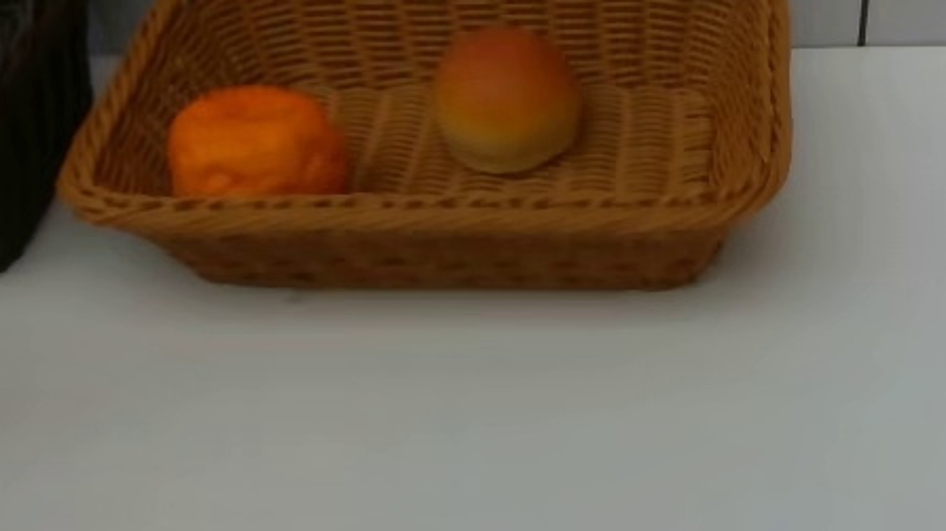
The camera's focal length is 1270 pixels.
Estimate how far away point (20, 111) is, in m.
0.543
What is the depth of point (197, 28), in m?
0.607
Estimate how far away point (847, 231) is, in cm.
56.0
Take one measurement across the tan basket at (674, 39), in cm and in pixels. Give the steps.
Real span ~ 28.8 cm
Edge pixels: (89, 119), (788, 119)
Span in pixels = 788 - 89 = 699 px
